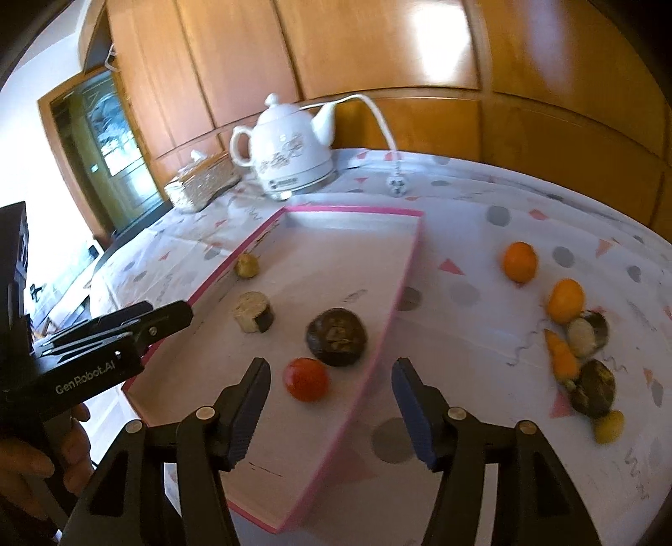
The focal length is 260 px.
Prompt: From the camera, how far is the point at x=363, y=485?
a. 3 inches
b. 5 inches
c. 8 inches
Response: b

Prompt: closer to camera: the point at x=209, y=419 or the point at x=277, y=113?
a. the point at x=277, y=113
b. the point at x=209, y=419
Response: b

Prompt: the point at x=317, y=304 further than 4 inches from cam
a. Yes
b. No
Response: a

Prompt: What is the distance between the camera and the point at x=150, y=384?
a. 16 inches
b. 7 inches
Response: b

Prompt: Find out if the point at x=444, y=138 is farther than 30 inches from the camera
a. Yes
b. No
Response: b

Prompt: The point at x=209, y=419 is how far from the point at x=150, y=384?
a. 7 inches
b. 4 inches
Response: a

